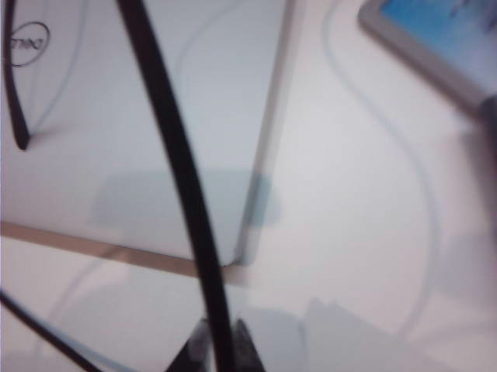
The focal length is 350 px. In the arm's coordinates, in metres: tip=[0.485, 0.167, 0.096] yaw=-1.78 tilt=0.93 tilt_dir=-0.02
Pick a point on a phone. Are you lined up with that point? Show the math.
Phone: at (447, 36)
Spot straight below the gripper: (266, 321)
Error right in the picture ~ 0.085 m
Error up in the picture ~ 0.122 m
Picture right, in the arm's axes = (cos(yaw), sin(yaw)) = (cos(-1.78), sin(-1.78)) = (-0.208, -0.978)
Picture up, in the arm's axes = (-sin(yaw), cos(yaw)) = (0.978, -0.208)
Move = error right * picture right + error up * picture up = 0.085 * (-0.208, -0.978) + 0.122 * (0.978, -0.208) = (0.102, -0.109) m
Target = tip + move = (0.485, 0.167) + (0.102, -0.109) = (0.587, 0.058) m
Distance to move = sqrt(0.102**2 + (-0.109)**2) = 0.149 m
Lined up (within 0.02 m)? 0.149 >= 0.02, so no
